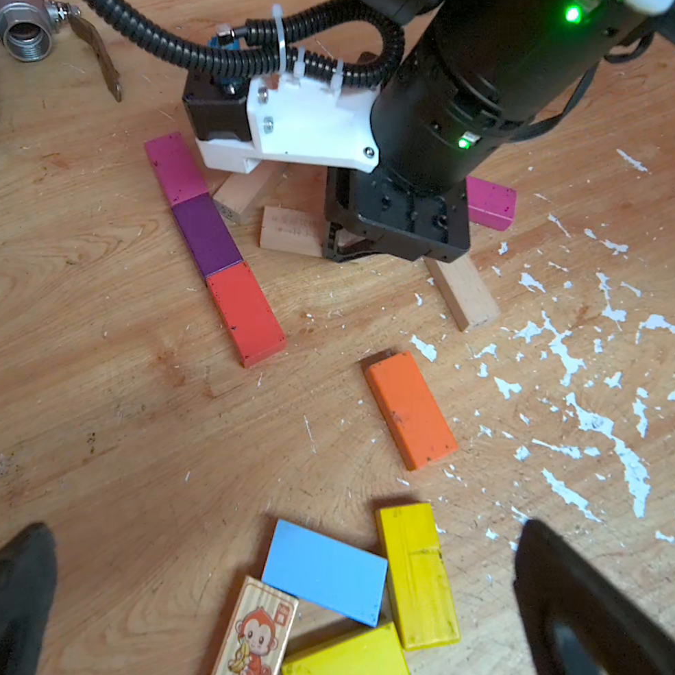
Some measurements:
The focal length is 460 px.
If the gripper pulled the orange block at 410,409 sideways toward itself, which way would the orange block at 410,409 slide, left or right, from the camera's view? Left.
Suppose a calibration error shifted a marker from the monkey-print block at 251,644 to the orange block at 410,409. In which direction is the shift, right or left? Right.
